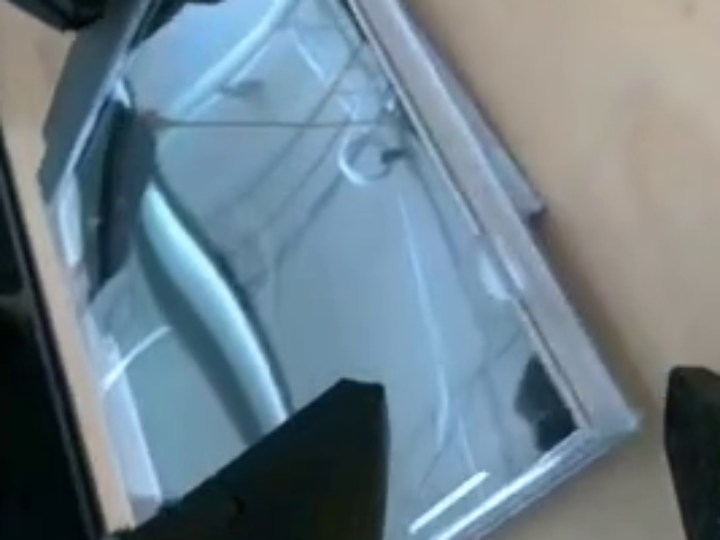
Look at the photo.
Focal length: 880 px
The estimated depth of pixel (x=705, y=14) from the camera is 4.1 in.
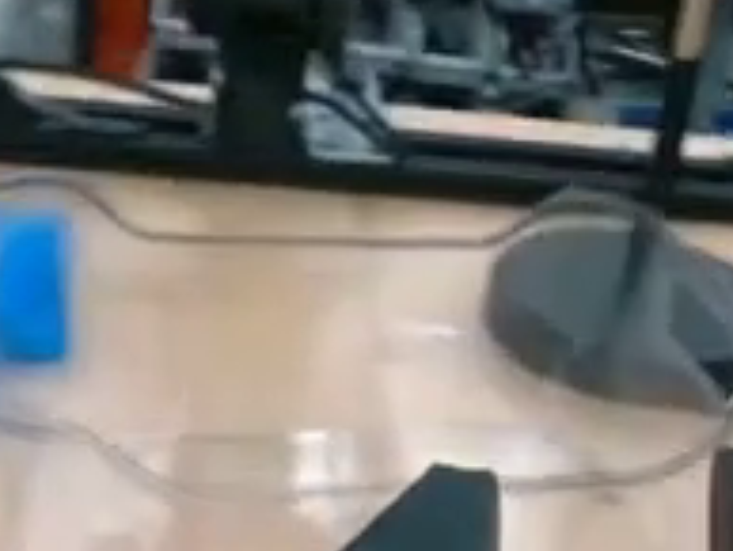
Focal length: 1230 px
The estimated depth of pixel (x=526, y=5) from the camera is 91.3 in.
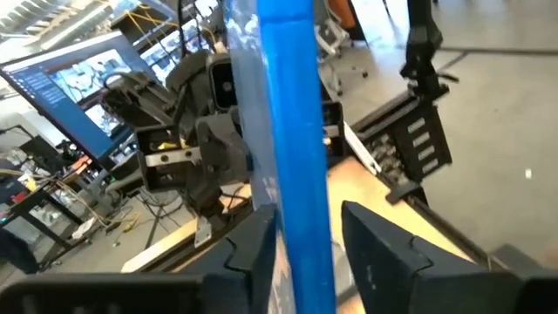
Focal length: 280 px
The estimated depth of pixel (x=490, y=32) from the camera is 100.0 in.
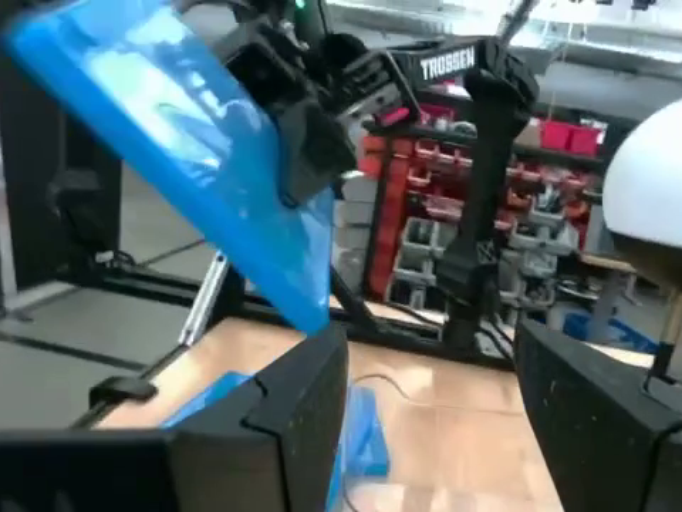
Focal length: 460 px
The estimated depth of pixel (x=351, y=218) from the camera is 111.9 in.
